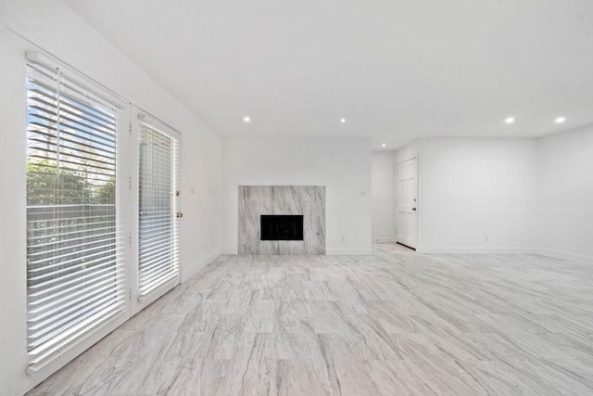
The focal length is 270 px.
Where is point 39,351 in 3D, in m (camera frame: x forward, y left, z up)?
(1.70, 1.61, -0.96)

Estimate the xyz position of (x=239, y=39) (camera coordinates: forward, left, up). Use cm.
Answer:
(236, 50, 139)

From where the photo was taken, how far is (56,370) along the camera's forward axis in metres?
1.85

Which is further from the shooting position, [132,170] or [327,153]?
[327,153]

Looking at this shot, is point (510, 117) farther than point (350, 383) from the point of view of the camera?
Yes

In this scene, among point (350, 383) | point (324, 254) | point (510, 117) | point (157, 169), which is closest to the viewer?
point (350, 383)

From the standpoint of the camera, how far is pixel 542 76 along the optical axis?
308 cm

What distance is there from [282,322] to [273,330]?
0.60 feet

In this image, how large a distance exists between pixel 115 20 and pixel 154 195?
5.74 feet

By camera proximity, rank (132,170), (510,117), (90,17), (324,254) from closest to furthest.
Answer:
(90,17) → (132,170) → (510,117) → (324,254)

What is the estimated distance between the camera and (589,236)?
16.8 ft

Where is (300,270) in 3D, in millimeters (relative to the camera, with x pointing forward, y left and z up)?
(4691, -72, -1254)

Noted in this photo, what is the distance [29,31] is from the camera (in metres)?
1.66

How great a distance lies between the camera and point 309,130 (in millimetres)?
5449

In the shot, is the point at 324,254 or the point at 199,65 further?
the point at 324,254

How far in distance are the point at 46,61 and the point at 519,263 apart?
7174 mm

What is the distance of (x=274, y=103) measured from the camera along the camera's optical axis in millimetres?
3932

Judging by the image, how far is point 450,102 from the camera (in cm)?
394

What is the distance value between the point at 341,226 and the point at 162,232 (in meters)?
3.83

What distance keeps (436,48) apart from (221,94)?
254cm

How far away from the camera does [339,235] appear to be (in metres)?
6.10

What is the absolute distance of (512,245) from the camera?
6211 millimetres

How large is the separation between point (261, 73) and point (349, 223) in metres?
4.00
